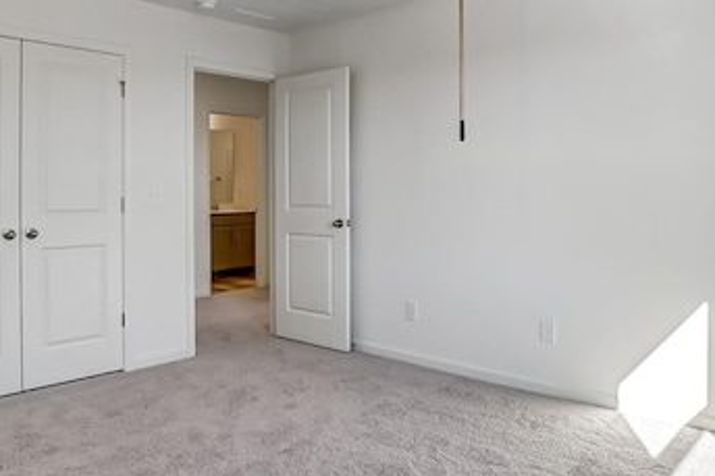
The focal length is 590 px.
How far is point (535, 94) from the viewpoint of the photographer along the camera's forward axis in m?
3.40

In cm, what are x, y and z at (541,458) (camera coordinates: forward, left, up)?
(268, -82, -97)

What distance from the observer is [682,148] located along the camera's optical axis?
287 centimetres

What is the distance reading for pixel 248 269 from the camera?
8.68 metres

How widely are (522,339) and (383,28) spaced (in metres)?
2.37

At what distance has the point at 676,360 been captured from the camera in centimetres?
299

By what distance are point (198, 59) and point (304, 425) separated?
278 centimetres

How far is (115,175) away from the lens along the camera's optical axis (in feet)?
13.2

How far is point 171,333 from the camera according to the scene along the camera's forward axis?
4.37 meters

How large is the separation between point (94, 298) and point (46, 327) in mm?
320

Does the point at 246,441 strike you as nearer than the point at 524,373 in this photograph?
Yes

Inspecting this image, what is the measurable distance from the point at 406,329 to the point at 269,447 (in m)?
1.62

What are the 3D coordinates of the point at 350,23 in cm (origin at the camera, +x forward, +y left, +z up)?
(442, 5, 165)

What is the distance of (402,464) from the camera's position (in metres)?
2.66

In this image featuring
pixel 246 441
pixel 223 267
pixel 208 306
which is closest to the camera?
pixel 246 441

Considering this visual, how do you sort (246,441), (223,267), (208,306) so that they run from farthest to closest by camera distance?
(223,267)
(208,306)
(246,441)

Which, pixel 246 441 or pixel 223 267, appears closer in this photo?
pixel 246 441

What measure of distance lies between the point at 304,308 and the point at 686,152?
3.00 m

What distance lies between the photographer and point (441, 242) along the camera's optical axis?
156 inches

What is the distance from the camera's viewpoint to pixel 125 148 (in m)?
4.05

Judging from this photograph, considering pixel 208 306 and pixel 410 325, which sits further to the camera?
pixel 208 306

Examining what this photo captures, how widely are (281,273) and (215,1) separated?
2.17 meters

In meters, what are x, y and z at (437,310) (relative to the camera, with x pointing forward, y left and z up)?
(4.04, -0.55, -0.48)
